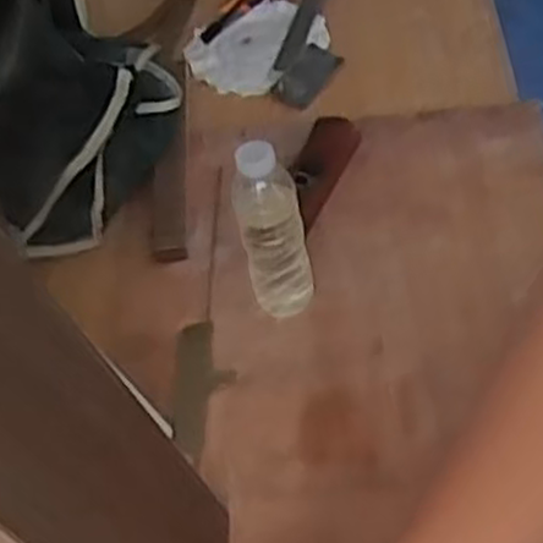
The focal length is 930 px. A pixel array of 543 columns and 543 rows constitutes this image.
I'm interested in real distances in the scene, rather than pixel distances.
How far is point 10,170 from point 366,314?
45.9 centimetres

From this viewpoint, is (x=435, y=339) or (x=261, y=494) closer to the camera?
(x=261, y=494)

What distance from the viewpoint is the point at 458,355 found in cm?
82.6

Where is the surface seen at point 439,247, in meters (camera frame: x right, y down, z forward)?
(0.166, -0.024, 0.906)

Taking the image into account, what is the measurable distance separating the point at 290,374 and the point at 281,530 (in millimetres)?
142

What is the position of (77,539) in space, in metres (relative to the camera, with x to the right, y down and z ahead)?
(-0.103, 0.144, 0.511)

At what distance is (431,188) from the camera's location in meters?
0.962

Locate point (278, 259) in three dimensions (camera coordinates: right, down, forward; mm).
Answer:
(7, -11, 835)

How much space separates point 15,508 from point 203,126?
67.4cm

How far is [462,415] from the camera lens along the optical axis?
0.791m

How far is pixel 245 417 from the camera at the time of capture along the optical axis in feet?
2.643

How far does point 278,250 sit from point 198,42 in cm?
47.0

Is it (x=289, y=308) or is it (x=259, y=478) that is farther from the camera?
(x=289, y=308)

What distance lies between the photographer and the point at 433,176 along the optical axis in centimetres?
97.4

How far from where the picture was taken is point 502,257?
2.939 feet

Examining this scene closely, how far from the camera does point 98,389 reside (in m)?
0.590

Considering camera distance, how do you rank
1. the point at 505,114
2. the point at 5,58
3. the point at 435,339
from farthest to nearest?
1. the point at 505,114
2. the point at 5,58
3. the point at 435,339

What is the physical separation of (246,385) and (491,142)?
0.395 m

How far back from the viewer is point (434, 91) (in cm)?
107.1

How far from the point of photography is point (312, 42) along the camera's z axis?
115.5 centimetres

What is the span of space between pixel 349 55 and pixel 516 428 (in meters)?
0.765

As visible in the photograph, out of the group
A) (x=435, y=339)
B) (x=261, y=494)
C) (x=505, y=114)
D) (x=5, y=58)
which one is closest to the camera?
(x=261, y=494)
